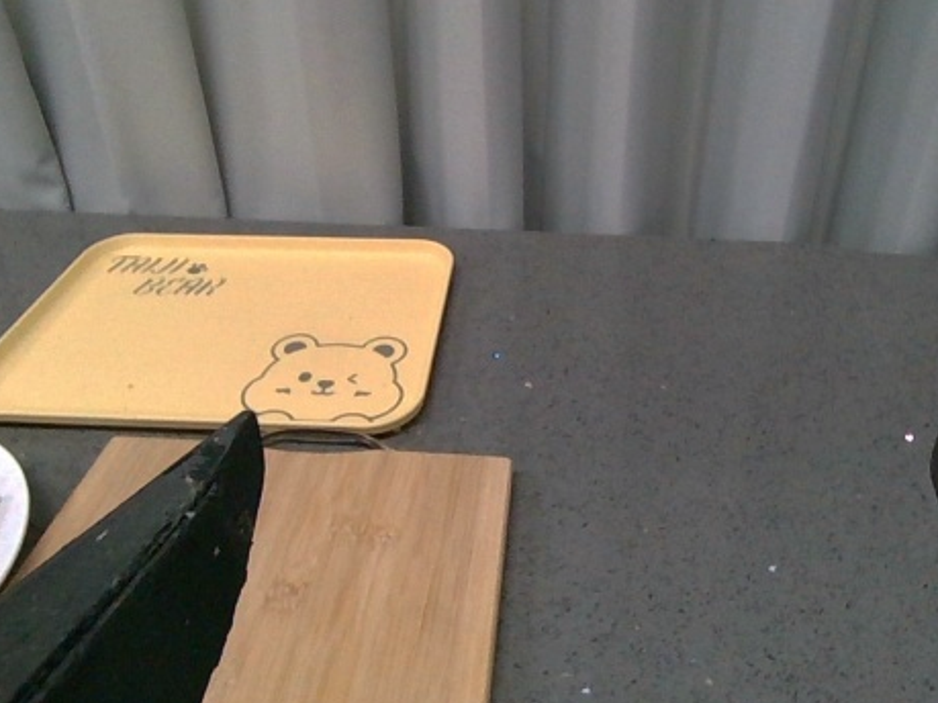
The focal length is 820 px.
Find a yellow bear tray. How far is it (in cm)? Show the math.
Pixel: (174, 332)
Opposite edges: (12, 326), (435, 337)
Size in pixels = √((435 - 12)² + (337 - 326)²) = 423 px
Real size ≈ 30.8 cm
Distance = focal length × real size / size in pixels = 820 × 30.8 / 423 = 59.7 cm
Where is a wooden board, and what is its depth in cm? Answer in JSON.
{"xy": [370, 599], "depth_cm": 38.4}
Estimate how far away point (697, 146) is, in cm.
71.7
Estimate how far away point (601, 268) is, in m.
0.68
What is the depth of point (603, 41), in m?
0.66
